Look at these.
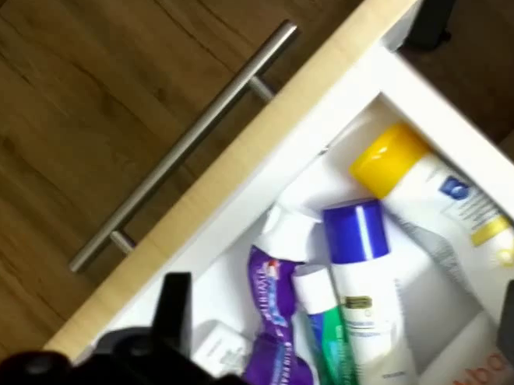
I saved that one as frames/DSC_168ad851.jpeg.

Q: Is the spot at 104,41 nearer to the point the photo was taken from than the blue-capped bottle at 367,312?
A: No
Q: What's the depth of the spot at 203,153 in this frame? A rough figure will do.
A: Depth: 1163 mm.
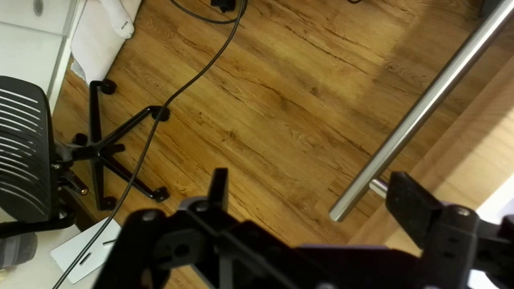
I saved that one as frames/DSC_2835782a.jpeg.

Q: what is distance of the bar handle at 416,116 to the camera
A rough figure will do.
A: Looks like 172 mm.
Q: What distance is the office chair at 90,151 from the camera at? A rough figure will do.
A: I'd estimate 1370 mm.
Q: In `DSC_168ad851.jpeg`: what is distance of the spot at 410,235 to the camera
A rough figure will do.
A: Close to 357 mm.
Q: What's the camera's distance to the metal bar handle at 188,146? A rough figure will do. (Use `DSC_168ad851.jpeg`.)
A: 334 mm, roughly.
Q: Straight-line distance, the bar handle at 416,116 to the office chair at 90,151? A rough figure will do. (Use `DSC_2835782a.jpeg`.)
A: Somewhere around 1479 mm.
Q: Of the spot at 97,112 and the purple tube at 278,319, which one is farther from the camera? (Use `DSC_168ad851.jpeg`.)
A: I'd go with the spot at 97,112.
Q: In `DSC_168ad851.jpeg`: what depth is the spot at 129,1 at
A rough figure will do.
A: 1167 mm.
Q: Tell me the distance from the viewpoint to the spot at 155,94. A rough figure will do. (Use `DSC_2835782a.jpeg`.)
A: 1360 mm or so.
